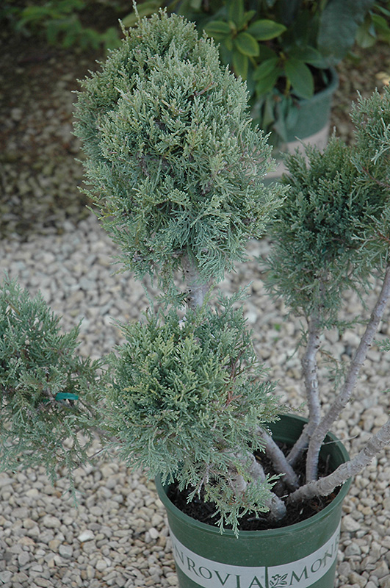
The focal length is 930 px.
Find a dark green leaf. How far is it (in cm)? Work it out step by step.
Location: (300, 77)
Edge pixels: (289, 57), (310, 97)
Size in the image = √((310 - 289)² + (97 - 57)²) = 45 px
Physical size ≈ 10.1 cm
Depth = focal length · physical size / size in the image = 930 · 10.1 / 45 = 208.7 cm
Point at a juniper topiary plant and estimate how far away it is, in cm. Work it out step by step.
Location: (193, 228)
Edge pixels: (156, 15), (222, 522)
Size in the image = √((222 - 156)² + (522 - 15)²) = 511 px
Physical size ≈ 62.9 cm
Depth = focal length · physical size / size in the image = 930 · 62.9 / 511 = 114.5 cm
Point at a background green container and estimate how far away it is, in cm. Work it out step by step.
Location: (313, 112)
Edge pixels: (293, 140), (338, 77)
Size in the image = √((338 - 293)² + (140 - 77)²) = 77 px
Physical size ≈ 19.6 cm
Depth = focal length · physical size / size in the image = 930 · 19.6 / 77 = 236.7 cm
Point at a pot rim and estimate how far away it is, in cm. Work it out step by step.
Location: (263, 531)
Edge pixels: (178, 517), (349, 484)
Size in the image = √((349 - 178)² + (517 - 484)²) = 174 px
Physical size ≈ 24.4 cm
Depth = focal length · physical size / size in the image = 930 · 24.4 / 174 = 130.4 cm
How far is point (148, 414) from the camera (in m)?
1.133
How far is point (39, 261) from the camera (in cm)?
233.3
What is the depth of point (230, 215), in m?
1.146
